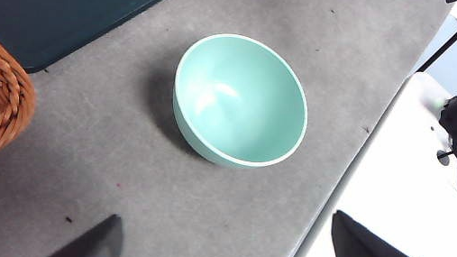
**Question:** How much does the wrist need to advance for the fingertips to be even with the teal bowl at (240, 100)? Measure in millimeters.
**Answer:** 274

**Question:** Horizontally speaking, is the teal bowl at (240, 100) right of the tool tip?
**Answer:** yes

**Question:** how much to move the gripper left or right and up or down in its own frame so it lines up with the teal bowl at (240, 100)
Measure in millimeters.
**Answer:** right by 10, down by 44

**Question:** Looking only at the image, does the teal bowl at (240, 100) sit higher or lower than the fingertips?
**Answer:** higher

